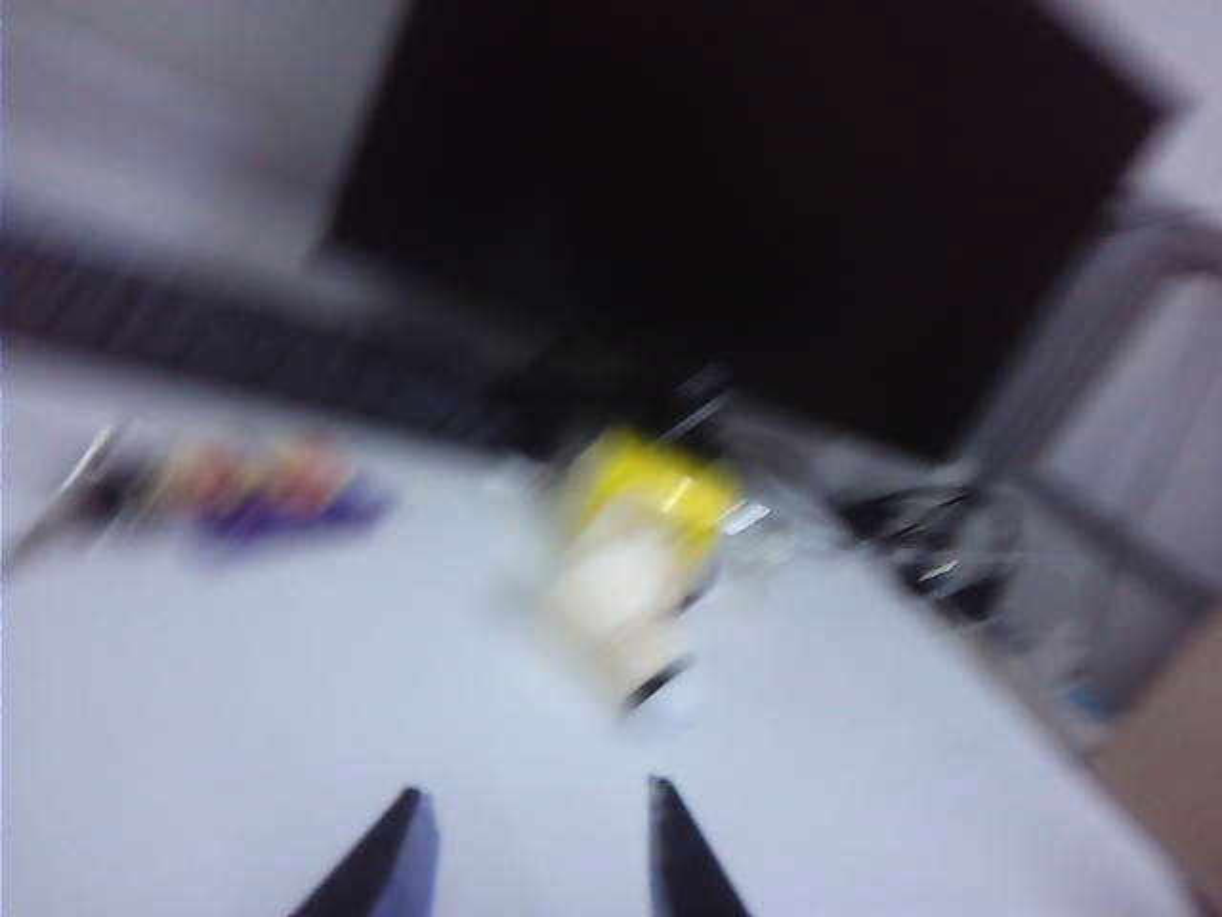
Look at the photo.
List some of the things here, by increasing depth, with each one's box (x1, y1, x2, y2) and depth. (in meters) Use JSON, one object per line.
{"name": "white bottle", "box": [546, 499, 691, 707], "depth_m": 0.406}
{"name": "purple and orange object", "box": [155, 434, 390, 544], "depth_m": 0.415}
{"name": "yellow object", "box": [565, 428, 741, 567], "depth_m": 0.518}
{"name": "black monitor", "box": [332, 0, 1161, 457], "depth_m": 0.579}

